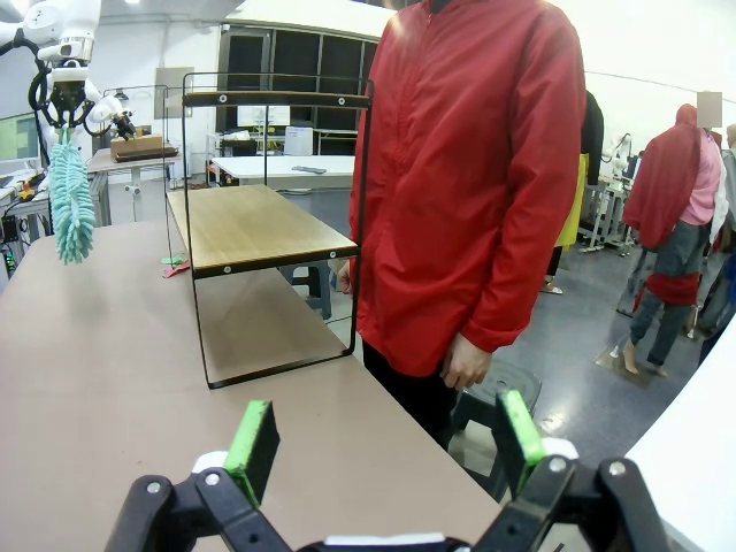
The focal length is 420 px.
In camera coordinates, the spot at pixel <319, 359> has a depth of 56.3 cm.
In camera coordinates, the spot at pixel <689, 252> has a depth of 166.5 cm.
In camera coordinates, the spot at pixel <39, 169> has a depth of 222.3 cm.
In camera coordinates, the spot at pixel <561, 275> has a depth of 328.9 cm.
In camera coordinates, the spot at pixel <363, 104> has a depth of 43.7 cm.
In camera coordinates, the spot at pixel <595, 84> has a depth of 477.8 cm.
